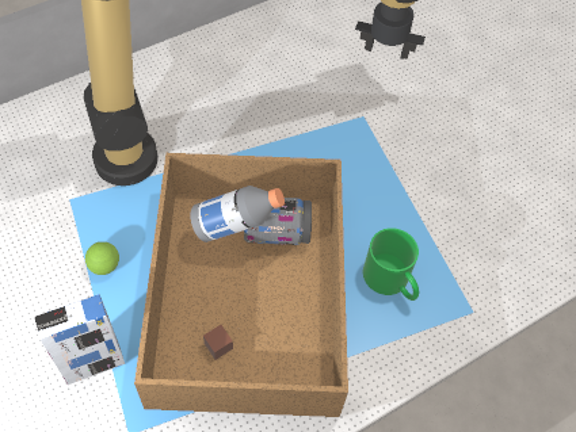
- Find the depth of the box at <80, 339>. Measure in metres.
- 1.04 m or so.
- From the bottle at <233, 211>, how far is the ball at <102, 257> in metres?
- Roughly 0.24 m in a straight line.
- distance camera the spot at <264, 163>
Measure in metres.
- 1.26 m or so.
- For the log: distance between the cube at <218, 341> and the box at <80, 339> in metres?
- About 0.22 m.
- camera to the bottle at <233, 211> distance pls
Measure in metres.
- That's 1.17 m.
